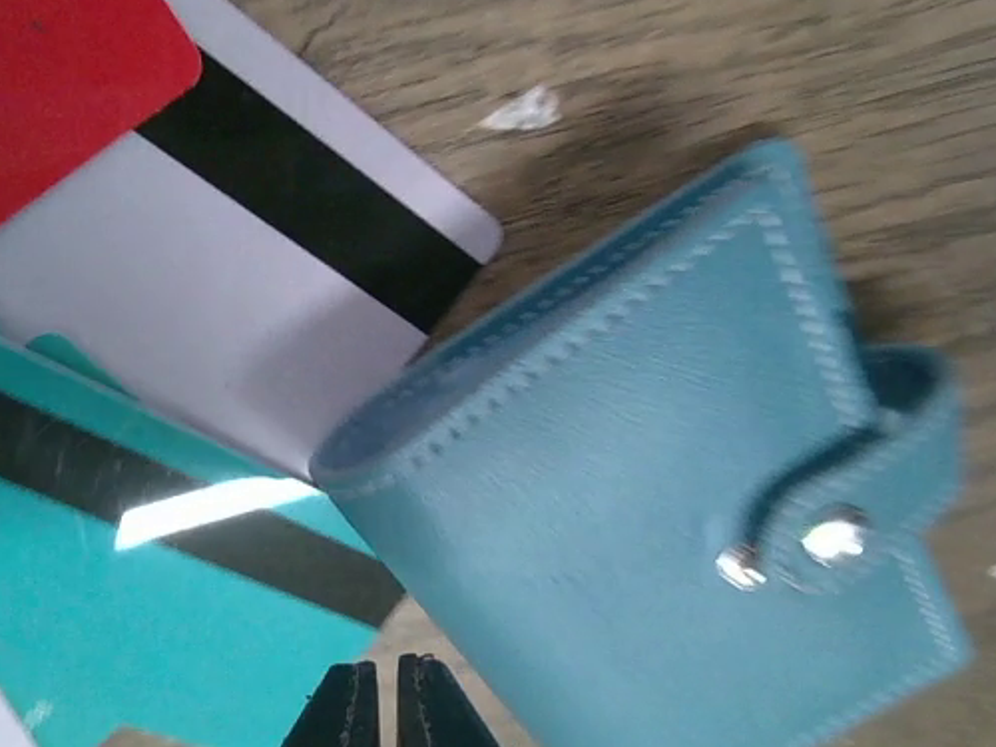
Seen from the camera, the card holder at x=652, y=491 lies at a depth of 10.9 cm.
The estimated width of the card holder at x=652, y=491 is 8.7 cm.
